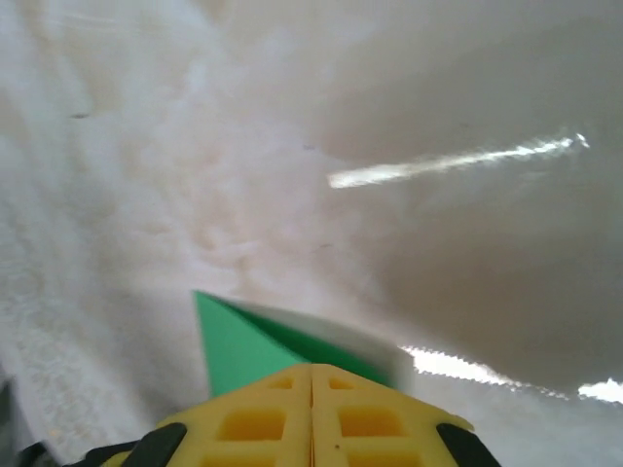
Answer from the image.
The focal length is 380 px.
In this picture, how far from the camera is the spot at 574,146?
~6.7 cm
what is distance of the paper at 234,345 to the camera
~15.0 cm
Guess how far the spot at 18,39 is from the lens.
~18.8 cm
